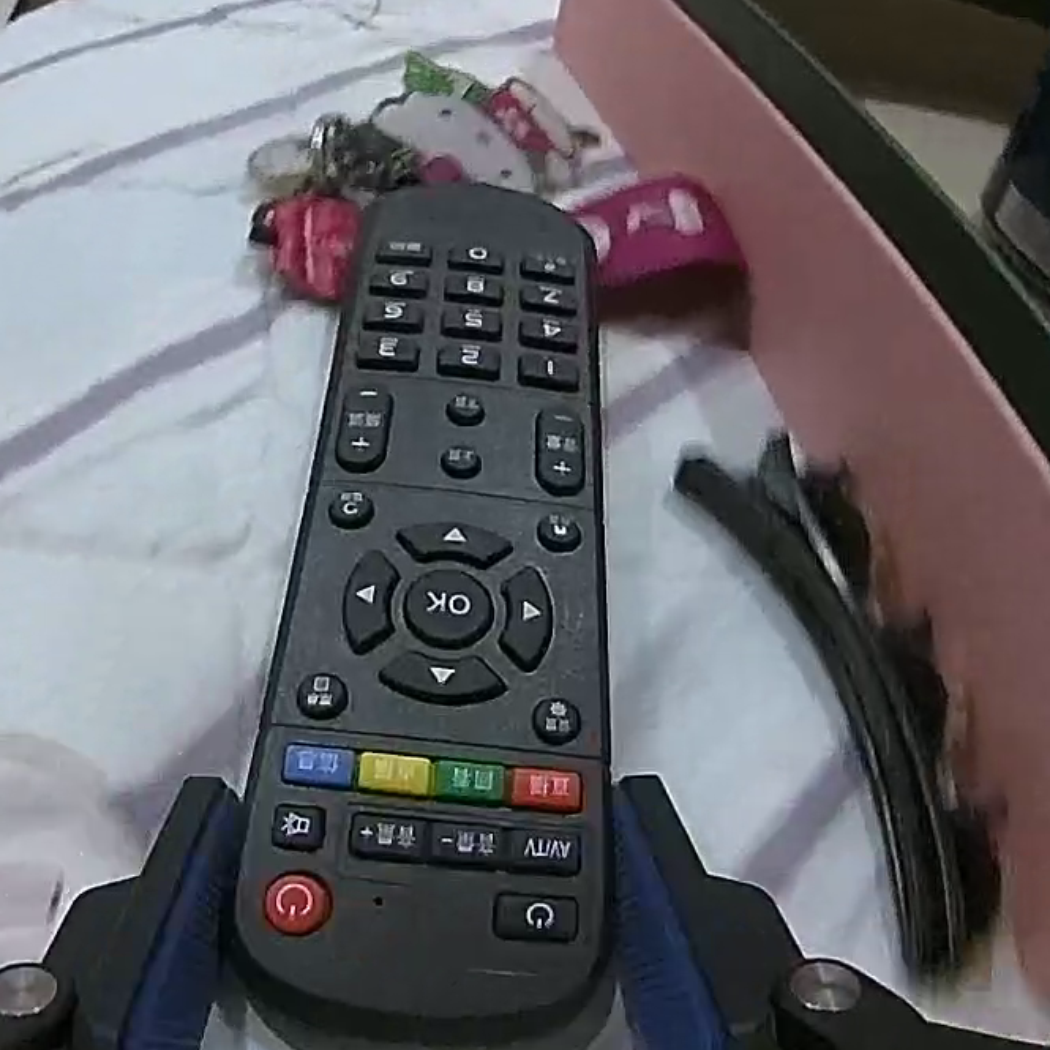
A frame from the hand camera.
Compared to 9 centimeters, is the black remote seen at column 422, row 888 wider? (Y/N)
N

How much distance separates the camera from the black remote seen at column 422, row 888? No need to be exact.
around 11 centimeters

